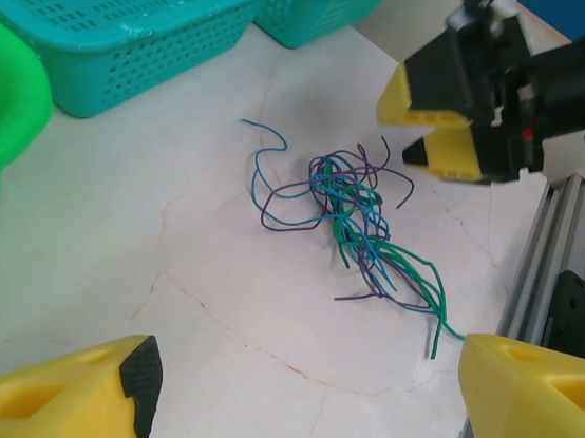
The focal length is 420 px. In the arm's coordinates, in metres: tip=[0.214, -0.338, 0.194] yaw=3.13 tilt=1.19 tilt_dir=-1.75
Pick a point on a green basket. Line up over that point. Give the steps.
Green basket: pixel (7, 95)
Going straight down, the gripper lands: below the picture
Gap right in the picture: about -0.130 m
Gap up in the picture: about 0.144 m
Picture right, in the arm's axes = (cos(yaw), sin(yaw)) = (cos(3.13), sin(3.13)) = (-1.000, 0.012)
Picture up, in the arm's axes = (-sin(yaw), cos(yaw)) = (-0.012, -1.000)
Move = gap right * picture right + gap up * picture up = -0.130 * (-1.000, 0.012) + 0.144 * (-0.012, -1.000) = (0.128, -0.146) m
Goal = tip + move = (0.214, -0.338) + (0.128, -0.146) = (0.342, -0.484) m
Length of the move = sqrt(0.128^2 + (-0.146)^2) = 0.194 m
Lined up before moving (within 0.02 m)? 0.194 >= 0.02, so no
